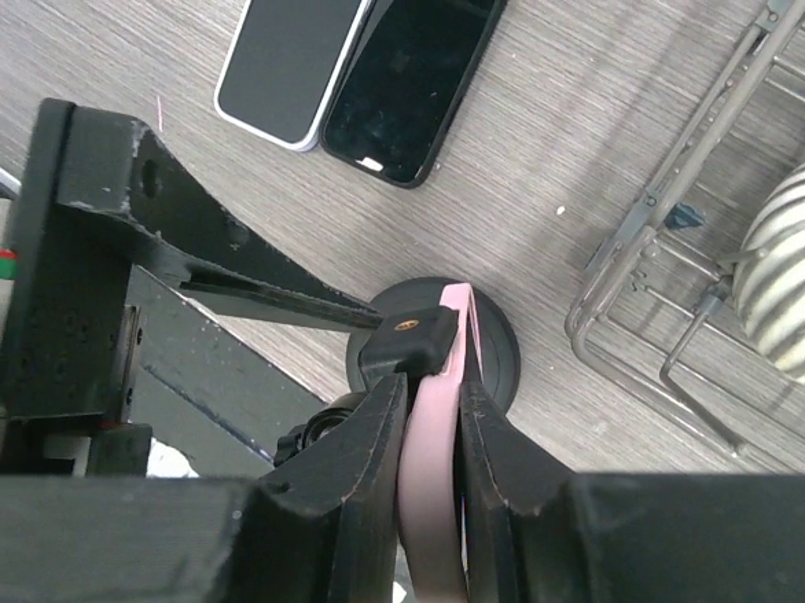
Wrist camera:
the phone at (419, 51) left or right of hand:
Left.
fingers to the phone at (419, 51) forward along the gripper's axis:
24.8 centimeters.
